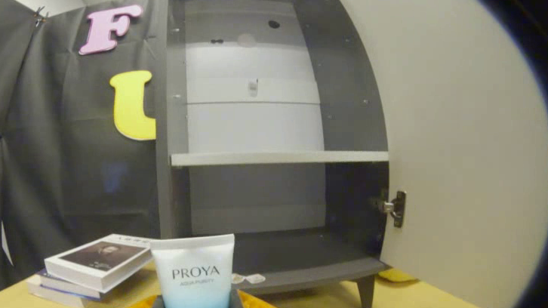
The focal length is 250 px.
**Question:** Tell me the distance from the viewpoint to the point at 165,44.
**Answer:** 12.0 in

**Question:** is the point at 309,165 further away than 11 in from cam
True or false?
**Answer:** true

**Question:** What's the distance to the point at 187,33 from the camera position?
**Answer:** 24.0 in

